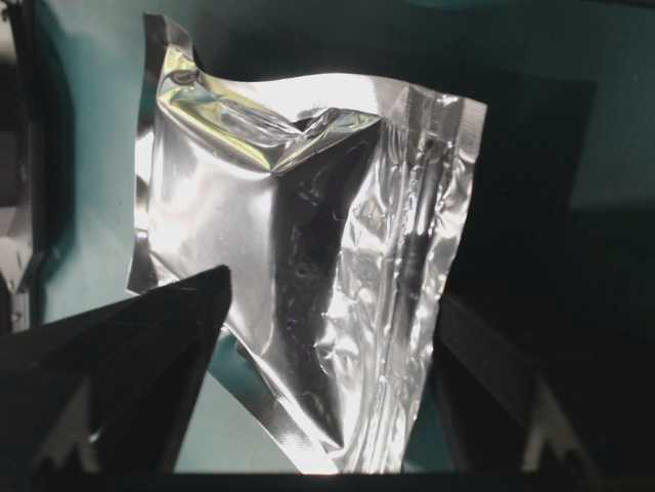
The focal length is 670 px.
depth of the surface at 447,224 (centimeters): 14.1
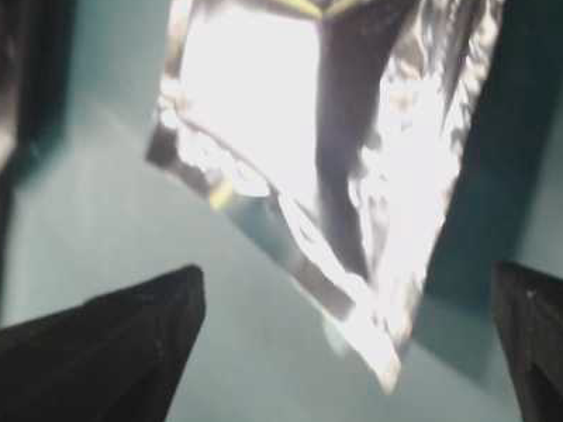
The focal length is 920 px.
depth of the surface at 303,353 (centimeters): 31.5
